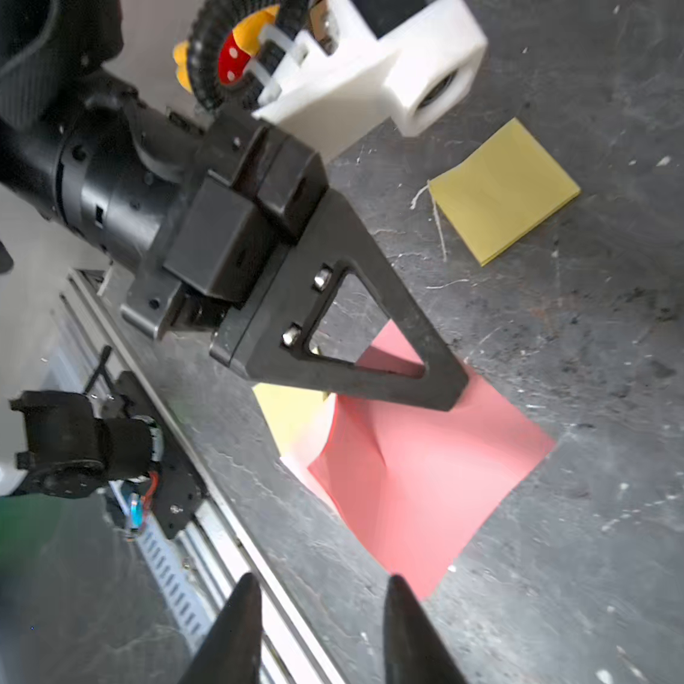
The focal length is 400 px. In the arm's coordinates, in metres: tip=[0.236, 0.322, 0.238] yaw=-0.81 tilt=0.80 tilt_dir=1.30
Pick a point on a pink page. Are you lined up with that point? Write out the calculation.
Pink page: pixel (413, 472)
Where the gripper would land, going straight down: (413, 537)
Gap right in the image ≈ 0.002 m
Gap up in the image ≈ 0.023 m
Image right, in the arm's axes = (cos(yaw), sin(yaw)) = (cos(-0.81), sin(-0.81)) = (0.689, -0.724)
Image up, in the arm's axes = (-sin(yaw), cos(yaw)) = (0.724, 0.689)
Move = gap right × image right + gap up × image up = 0.002 × (0.689, -0.724) + 0.023 × (0.724, 0.689) = (0.018, 0.014) m
Target = tip + move = (0.236, 0.322) + (0.018, 0.014) = (0.254, 0.336) m
Distance to move = √(0.018² + 0.014²) = 0.023 m
Lined up (within 0.02 m)? 0.023 ≥ 0.02, so no
